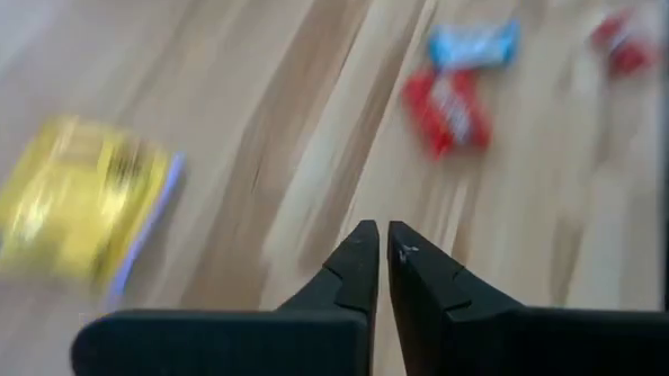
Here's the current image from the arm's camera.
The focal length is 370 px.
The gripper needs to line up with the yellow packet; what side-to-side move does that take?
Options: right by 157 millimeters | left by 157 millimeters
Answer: left by 157 millimeters
